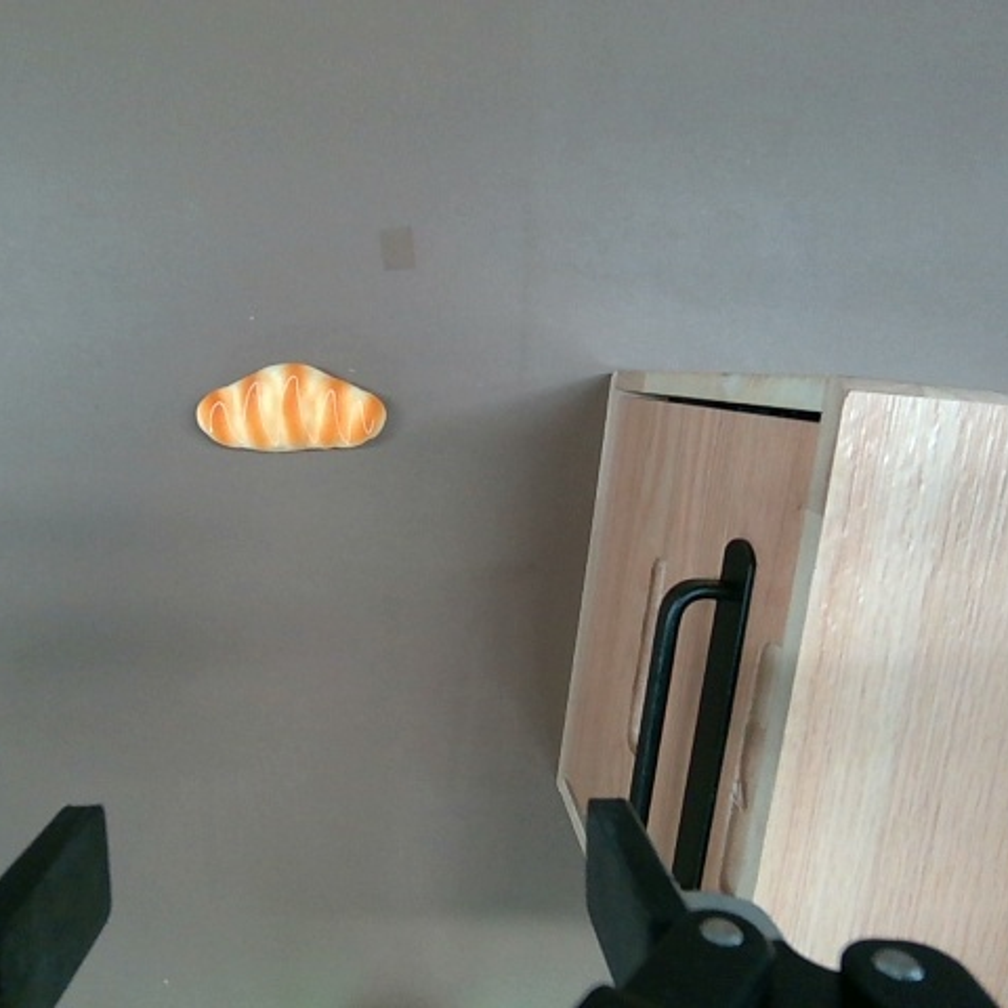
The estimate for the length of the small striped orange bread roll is 0.135 m.
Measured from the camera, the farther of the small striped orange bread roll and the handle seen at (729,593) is the small striped orange bread roll.
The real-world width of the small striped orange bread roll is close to 0.062 m.
